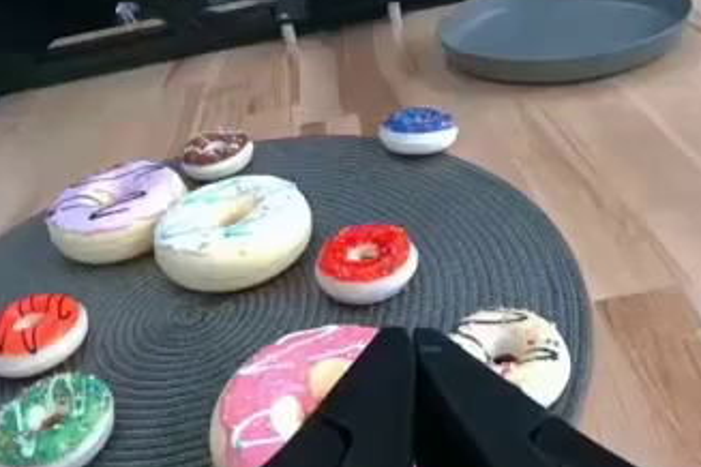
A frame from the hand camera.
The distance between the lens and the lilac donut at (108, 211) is thirty-nine centimetres.
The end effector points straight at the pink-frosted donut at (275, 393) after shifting four centimetres to the left and nine centimetres down.
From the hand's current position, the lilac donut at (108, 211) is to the left.
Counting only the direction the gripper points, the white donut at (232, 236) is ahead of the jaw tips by twenty-three centimetres.
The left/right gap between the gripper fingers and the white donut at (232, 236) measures seven centimetres to the left.
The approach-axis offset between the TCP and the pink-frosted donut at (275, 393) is twelve centimetres.
